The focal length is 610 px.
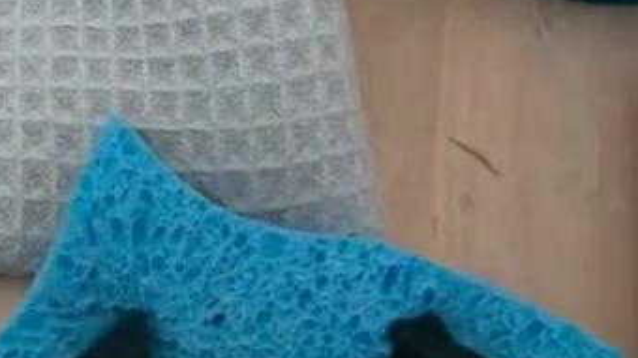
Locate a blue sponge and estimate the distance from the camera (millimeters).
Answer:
[274, 347], 96 millimeters

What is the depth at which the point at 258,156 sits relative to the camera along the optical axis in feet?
0.39

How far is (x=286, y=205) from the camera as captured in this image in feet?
0.39

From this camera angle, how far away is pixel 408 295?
0.338ft

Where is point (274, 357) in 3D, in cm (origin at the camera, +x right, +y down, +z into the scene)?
(-0.7, 2.9, 9.5)

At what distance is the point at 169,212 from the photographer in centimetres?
9.6

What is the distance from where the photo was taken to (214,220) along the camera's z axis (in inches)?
3.83

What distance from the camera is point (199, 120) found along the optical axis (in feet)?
0.39

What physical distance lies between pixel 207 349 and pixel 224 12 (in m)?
0.07

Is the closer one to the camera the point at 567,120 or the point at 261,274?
the point at 261,274

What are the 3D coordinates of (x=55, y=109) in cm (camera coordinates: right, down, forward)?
(-5.3, -1.4, 11.6)

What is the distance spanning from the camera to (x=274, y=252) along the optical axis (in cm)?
9.8

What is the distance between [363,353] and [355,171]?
38mm

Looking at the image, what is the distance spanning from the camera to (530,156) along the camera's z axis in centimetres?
15.6

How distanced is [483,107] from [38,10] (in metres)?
0.11

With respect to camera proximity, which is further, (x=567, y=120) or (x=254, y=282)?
(x=567, y=120)

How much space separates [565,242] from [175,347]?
0.10 m

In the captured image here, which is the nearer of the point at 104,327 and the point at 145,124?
the point at 104,327
